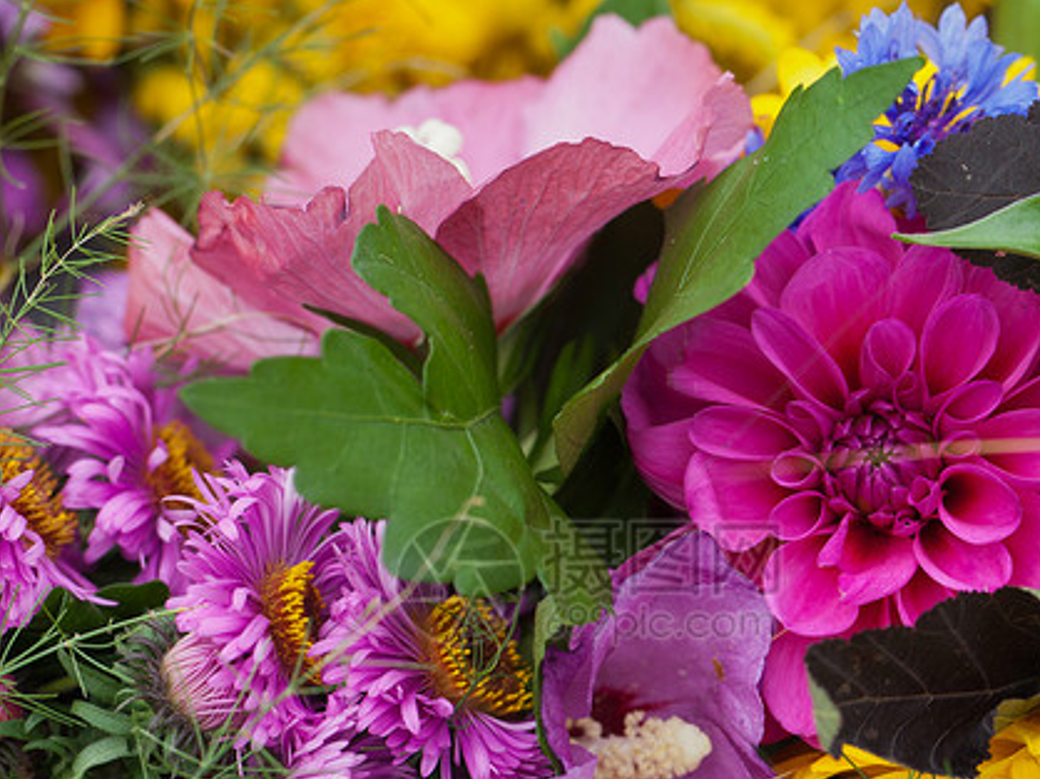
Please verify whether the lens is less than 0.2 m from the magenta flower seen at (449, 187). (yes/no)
No.
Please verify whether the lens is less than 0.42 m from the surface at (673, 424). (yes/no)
Yes.
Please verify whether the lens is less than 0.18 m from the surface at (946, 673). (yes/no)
No.
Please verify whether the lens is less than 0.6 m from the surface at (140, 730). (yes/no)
Yes.
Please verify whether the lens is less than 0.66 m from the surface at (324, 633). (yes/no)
Yes.
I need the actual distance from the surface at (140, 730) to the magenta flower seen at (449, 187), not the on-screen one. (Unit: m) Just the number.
0.096
